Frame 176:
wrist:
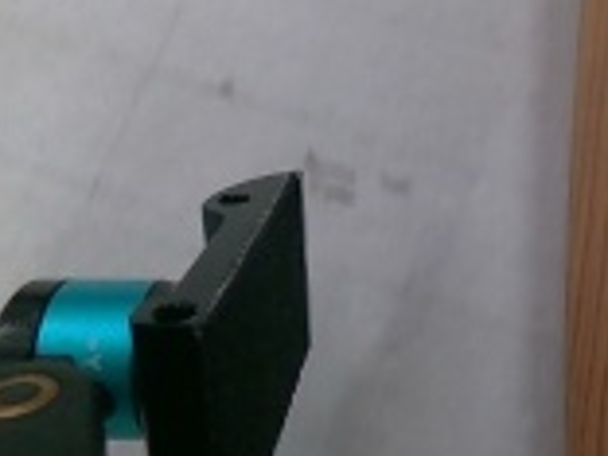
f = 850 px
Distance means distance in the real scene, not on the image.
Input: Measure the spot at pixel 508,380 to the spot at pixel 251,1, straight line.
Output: Looks like 69 mm.
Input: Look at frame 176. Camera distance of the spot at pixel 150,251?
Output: Roughly 123 mm.
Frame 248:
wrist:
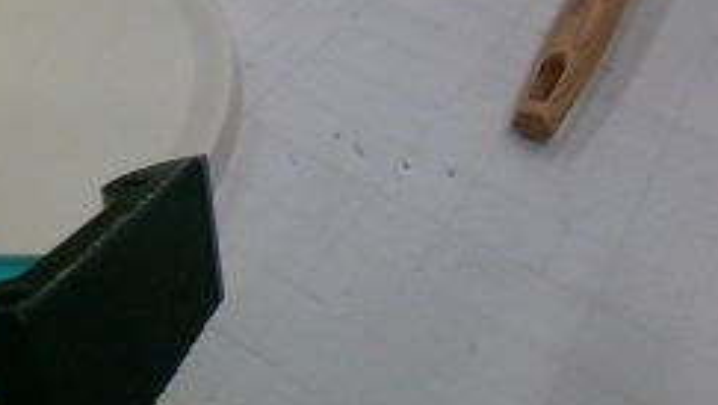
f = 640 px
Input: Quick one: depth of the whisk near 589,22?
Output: It's about 218 mm away.
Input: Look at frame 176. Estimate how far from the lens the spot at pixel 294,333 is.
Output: Approximately 92 mm.
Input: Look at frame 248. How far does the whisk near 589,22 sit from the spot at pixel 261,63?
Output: roughly 119 mm
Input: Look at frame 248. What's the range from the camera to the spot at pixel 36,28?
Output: I'd say 231 mm.
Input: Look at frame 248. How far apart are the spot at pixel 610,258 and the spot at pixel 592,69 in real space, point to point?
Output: About 71 mm, straight-line.
